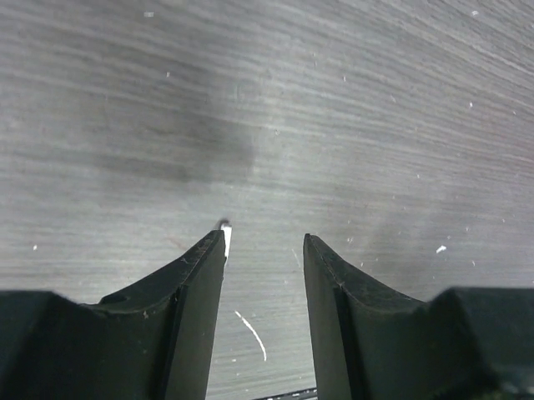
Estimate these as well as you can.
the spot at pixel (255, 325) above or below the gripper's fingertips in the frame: below
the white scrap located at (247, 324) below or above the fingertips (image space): below
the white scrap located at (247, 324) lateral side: left
